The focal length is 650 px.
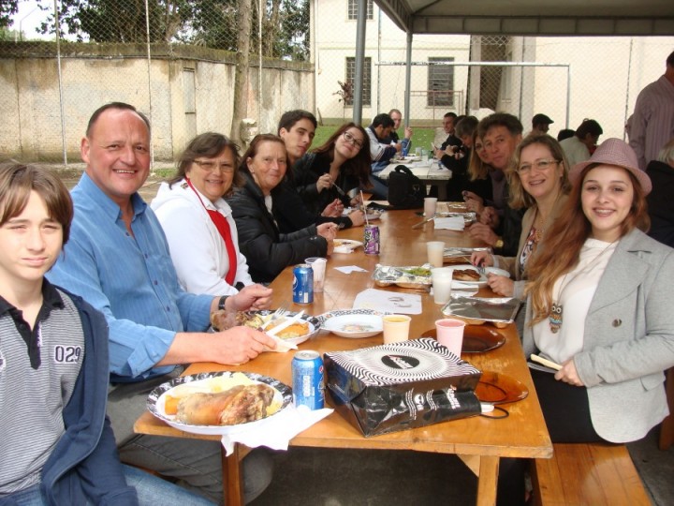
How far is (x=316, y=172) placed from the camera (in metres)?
5.65

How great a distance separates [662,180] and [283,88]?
14.1 metres

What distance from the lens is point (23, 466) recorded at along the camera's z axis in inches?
62.2

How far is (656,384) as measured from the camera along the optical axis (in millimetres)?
2170

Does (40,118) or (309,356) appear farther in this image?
(40,118)

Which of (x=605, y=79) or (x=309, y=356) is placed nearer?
(x=309, y=356)

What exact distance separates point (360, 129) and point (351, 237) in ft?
5.81

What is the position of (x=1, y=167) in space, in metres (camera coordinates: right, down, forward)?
(-0.84, -0.21, 1.62)

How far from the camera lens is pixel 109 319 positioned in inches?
81.1

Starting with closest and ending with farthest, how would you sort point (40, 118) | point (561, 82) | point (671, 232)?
point (671, 232) < point (40, 118) < point (561, 82)

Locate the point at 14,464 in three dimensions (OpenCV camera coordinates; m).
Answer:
(-0.78, 0.51, 1.57)

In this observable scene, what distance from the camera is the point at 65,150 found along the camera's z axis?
11.4m

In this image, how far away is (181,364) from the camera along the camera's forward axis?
2.14 m

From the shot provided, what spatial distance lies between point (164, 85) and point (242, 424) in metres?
11.5

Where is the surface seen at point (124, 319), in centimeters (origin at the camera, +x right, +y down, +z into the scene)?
(-72, 23, 222)

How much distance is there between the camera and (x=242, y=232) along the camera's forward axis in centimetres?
346

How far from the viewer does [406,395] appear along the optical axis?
153cm

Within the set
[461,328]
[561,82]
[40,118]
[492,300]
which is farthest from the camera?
[561,82]

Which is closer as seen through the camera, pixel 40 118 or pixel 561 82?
pixel 40 118

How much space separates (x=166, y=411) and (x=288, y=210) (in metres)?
2.86

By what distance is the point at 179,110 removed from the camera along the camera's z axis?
12.3 meters

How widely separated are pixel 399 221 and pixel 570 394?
276 centimetres

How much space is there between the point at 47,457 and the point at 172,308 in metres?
0.89
